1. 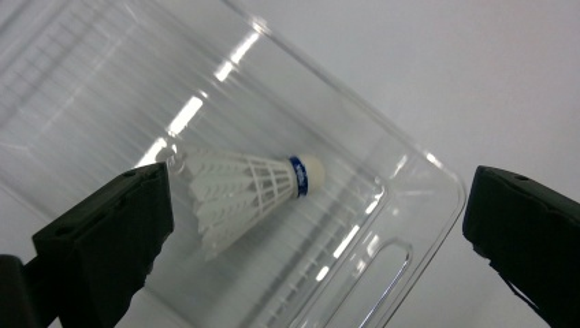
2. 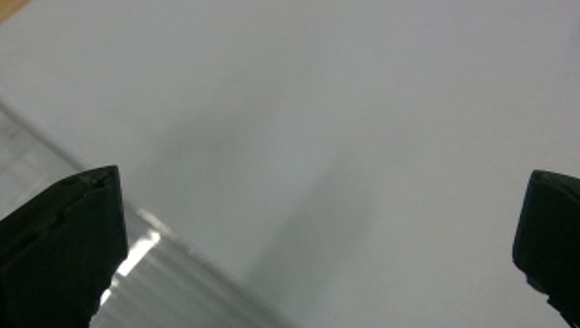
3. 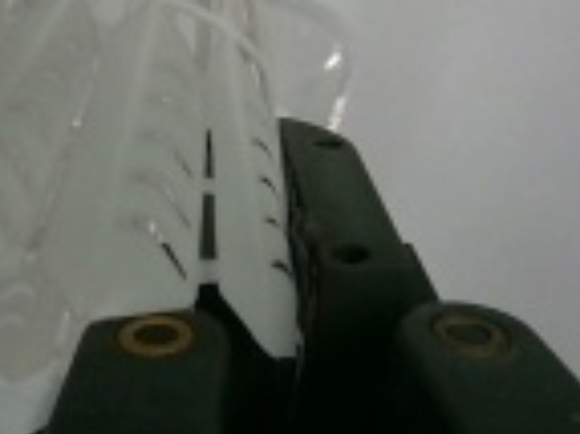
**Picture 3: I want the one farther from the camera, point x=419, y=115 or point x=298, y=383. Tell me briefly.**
Point x=419, y=115 sits farther back.

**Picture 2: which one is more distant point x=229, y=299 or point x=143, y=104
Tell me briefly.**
Point x=143, y=104.

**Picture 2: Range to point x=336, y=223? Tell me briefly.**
22.3 cm, roughly.

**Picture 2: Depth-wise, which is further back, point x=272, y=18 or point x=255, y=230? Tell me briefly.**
Point x=272, y=18 is the farther one.

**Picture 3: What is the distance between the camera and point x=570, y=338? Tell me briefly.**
The camera is 26.9 cm from point x=570, y=338.

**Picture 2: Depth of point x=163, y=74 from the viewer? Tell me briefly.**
Its depth is about 25.3 cm.

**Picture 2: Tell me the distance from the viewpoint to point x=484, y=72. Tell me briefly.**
27.5 cm or so.

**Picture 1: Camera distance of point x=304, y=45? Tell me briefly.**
Estimated at 20.3 cm.

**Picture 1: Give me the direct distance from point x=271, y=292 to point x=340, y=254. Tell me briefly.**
approx 5.1 cm

